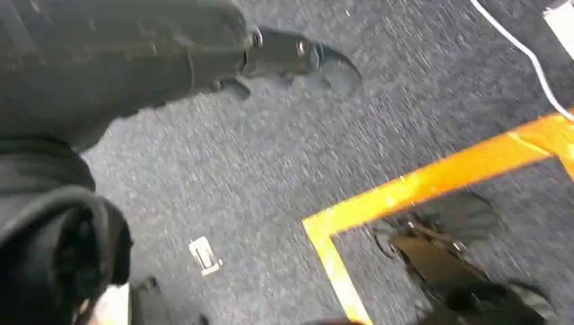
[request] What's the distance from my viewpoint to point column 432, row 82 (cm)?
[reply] 56.8 centimetres
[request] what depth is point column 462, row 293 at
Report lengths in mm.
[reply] 273 millimetres
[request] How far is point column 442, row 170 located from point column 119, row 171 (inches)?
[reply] 48.3 inches
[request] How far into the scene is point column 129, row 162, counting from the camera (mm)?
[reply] 1180 millimetres
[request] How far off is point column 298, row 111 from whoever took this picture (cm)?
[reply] 73.8 centimetres
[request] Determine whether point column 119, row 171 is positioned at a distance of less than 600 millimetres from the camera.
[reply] no
